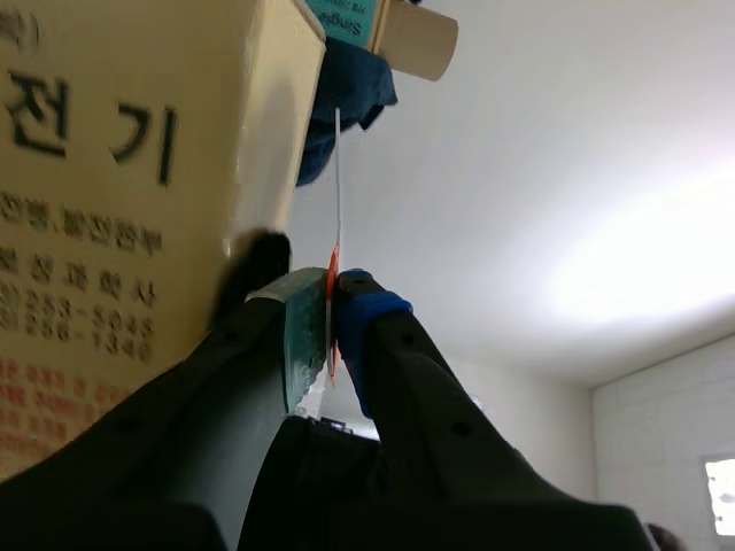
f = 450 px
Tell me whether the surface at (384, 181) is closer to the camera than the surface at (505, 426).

Yes

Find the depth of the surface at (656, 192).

~1.29 m

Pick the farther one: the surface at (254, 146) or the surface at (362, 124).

The surface at (362, 124)

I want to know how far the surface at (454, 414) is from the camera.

~0.07 m

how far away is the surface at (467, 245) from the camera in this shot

~1.70 m

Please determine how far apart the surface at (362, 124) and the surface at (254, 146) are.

~0.59 m

